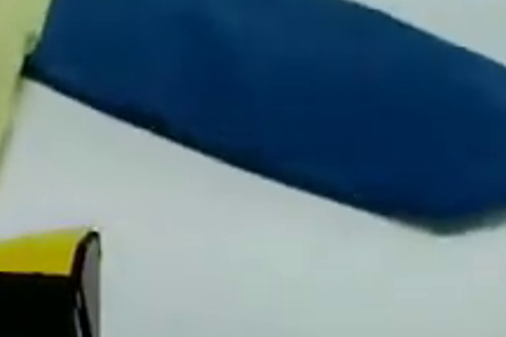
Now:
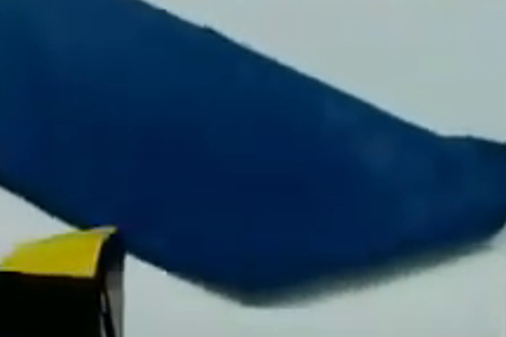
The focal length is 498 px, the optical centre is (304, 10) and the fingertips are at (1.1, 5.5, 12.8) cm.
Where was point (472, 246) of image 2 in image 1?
out of view
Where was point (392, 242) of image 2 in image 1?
out of view
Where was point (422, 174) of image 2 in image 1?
out of view
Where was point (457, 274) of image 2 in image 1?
out of view
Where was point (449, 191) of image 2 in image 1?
out of view
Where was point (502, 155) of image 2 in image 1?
out of view
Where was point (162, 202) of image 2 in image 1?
[339, 147]
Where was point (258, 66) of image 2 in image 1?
[406, 34]
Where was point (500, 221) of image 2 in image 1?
out of view
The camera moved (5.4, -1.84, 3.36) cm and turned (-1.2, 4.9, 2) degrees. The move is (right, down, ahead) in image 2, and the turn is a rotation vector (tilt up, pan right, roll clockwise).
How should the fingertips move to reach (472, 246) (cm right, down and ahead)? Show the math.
Same point in image 1: out of view, so can't triangulate
Depth by eye ≈ 15.5 cm
Right of the camera ≈ 5.9 cm
Down from the camera ≈ 8.4 cm
From the fingertips = (right, down, depth) − fingertips = (5.9, 8.4, 15.5) − (1.1, 5.5, 12.8) = (4.8, 2.9, 2.7) cm
Is that point where the fingertips would close? no
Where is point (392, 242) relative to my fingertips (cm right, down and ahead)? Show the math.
Same point in image 1: out of view, so can't triangulate
Depth by eye ≈ 15.7 cm
Right of the camera ≈ 3.0 cm
Down from the camera ≈ 8.0 cm
From the fingertips = (right, down, depth) − fingertips = (3.0, 8.0, 15.7) − (1.1, 5.5, 12.8) = (1.9, 2.5, 2.9) cm
Is that point where the fingertips would close? no
